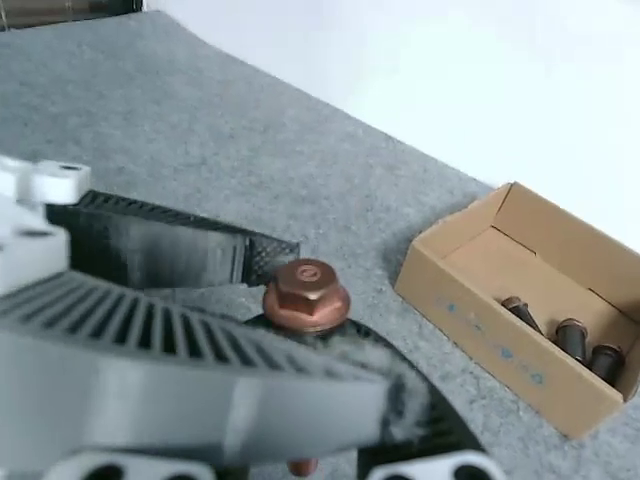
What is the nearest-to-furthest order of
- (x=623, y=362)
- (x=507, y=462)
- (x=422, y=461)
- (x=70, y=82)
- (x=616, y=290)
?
(x=422, y=461) < (x=507, y=462) < (x=623, y=362) < (x=616, y=290) < (x=70, y=82)

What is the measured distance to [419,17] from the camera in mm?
453

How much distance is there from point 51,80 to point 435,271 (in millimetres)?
457

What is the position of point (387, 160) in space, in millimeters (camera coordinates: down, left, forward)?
(-86, -59, 482)

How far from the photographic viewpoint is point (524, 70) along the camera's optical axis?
0.423 m

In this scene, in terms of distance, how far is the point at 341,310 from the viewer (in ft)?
0.333

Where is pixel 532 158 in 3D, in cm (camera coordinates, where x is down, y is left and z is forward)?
(-8.2, -20.0, 45.3)

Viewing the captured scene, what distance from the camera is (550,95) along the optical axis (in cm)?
42.1

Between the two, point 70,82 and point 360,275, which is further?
point 70,82

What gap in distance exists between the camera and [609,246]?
0.357 metres

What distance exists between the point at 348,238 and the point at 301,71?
28.9 centimetres

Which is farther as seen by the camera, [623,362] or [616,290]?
[616,290]

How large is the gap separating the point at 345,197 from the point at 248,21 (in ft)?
1.029

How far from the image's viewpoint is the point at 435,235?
12.96 inches

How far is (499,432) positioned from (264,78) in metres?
0.492

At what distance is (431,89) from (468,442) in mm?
450

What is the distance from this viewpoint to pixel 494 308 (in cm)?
27.2

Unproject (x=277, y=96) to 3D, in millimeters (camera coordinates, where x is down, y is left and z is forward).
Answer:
(-176, 68, 552)

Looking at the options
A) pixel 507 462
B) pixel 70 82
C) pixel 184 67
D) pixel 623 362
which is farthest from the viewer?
pixel 184 67

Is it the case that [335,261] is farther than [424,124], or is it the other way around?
[424,124]

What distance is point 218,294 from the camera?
0.304 m

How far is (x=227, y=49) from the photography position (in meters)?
0.620

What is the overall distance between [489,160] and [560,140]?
0.070 m
